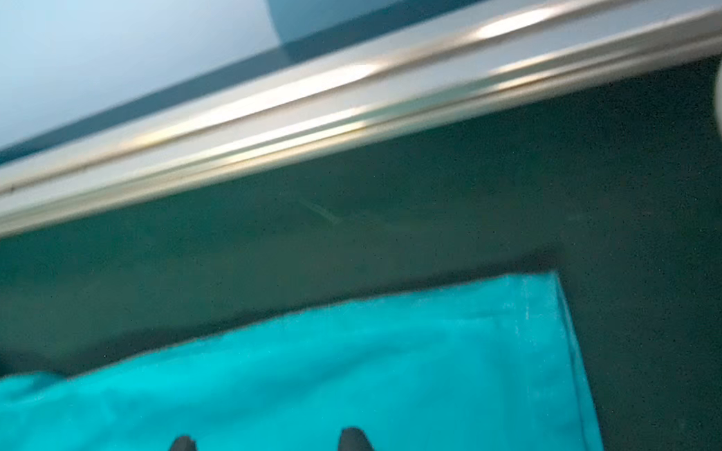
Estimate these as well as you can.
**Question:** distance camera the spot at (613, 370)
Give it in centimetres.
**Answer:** That's 23.1 centimetres.

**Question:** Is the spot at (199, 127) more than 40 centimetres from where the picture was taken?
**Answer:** No.

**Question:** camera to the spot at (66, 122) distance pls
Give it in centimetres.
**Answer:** Roughly 28.2 centimetres.

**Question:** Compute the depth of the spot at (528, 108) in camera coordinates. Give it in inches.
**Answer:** The camera is 10.4 inches from the spot at (528, 108).

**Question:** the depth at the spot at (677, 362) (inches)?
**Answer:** Roughly 8.9 inches from the viewpoint.

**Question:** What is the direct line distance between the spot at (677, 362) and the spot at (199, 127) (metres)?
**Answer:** Around 0.235 metres, point to point.

